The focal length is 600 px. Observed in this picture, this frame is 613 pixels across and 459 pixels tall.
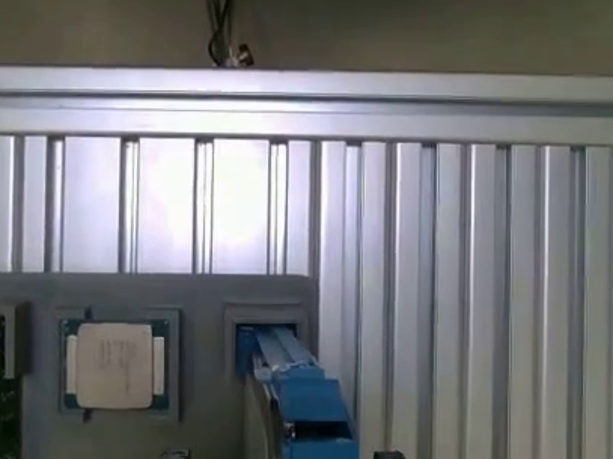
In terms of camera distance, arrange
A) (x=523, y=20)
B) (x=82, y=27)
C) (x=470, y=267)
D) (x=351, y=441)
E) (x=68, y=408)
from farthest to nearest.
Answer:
(x=523, y=20) > (x=82, y=27) > (x=470, y=267) > (x=68, y=408) > (x=351, y=441)

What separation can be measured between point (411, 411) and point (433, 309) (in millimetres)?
55

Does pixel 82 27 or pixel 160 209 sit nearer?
pixel 160 209

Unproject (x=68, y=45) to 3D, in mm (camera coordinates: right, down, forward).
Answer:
(-470, -364, 1126)

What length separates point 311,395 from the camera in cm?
16.2

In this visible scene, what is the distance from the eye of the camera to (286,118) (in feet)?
1.037

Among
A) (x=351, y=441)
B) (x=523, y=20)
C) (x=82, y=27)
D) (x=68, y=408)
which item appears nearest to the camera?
(x=351, y=441)

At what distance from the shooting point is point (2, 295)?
28.8 centimetres

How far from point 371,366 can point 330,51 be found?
95.9 cm

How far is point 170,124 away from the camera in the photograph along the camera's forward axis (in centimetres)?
30.8

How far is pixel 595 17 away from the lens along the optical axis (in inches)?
49.43

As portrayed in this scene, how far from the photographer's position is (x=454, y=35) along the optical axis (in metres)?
1.214

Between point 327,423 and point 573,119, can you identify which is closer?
point 327,423

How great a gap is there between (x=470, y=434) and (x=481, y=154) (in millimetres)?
148

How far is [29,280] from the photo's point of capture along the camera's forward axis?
0.952 feet

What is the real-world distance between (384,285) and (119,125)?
163 mm

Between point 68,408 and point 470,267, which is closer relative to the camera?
point 68,408

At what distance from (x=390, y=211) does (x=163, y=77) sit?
0.459 ft

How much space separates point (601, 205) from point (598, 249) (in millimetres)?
23

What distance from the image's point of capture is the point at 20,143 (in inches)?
11.82

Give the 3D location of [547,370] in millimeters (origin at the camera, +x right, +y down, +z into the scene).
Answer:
(126, 75, 327)

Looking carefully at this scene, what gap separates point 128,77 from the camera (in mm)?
306

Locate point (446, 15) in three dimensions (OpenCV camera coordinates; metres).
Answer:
(0.274, -0.424, 1.215)
